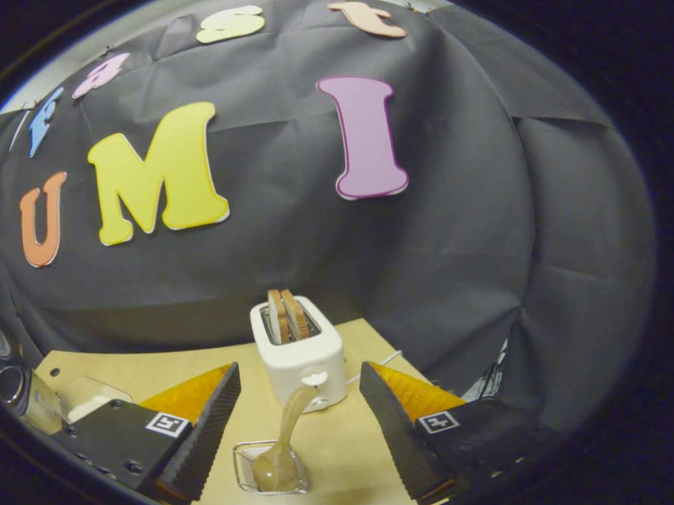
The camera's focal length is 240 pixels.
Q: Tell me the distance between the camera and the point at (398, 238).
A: Looks like 551 millimetres.
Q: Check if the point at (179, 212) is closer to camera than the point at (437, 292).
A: yes
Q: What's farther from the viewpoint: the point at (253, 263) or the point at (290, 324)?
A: The point at (253, 263) is deeper.
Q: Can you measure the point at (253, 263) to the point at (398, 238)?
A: That's roughly 325 millimetres.
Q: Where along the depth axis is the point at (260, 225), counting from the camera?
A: Its depth is about 457 millimetres.
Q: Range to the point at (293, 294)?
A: Looks like 526 millimetres.
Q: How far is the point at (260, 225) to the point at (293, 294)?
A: Estimated: 187 millimetres.
